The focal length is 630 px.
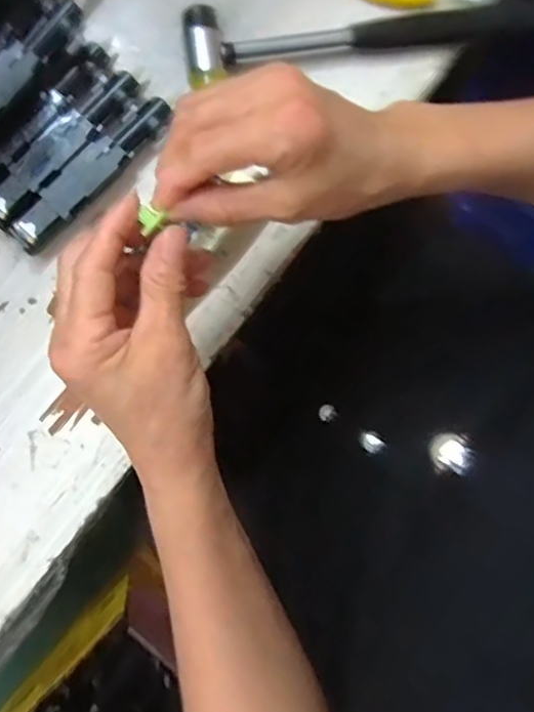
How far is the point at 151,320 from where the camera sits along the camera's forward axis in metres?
0.261

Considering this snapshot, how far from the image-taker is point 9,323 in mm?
362

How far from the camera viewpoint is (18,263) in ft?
1.186

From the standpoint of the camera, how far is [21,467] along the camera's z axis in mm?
362

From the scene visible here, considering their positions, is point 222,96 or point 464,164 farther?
point 464,164

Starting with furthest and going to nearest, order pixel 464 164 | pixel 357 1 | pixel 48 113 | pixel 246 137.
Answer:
pixel 357 1, pixel 48 113, pixel 464 164, pixel 246 137

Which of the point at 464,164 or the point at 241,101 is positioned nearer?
the point at 241,101

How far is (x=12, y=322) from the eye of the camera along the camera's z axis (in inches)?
14.27

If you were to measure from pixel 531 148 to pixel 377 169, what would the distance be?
85mm

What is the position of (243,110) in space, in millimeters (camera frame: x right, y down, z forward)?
(-10, -100, 243)

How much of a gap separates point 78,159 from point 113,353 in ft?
0.517

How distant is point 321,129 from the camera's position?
236mm

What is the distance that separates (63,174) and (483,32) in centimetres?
28.2

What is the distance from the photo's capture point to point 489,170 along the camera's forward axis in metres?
0.289

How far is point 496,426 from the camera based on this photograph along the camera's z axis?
1.514 ft

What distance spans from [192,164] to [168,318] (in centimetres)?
6.5

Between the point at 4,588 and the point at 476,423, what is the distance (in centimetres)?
31.4

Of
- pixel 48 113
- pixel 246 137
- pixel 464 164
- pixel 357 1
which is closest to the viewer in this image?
pixel 246 137

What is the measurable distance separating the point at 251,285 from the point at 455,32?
21.3 cm

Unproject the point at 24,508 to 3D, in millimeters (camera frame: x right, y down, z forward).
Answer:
(-138, 83, 361)

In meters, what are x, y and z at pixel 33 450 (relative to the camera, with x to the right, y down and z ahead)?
(-0.134, 0.051, 0.361)

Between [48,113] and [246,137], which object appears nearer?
[246,137]

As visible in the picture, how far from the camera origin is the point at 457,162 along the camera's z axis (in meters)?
0.281
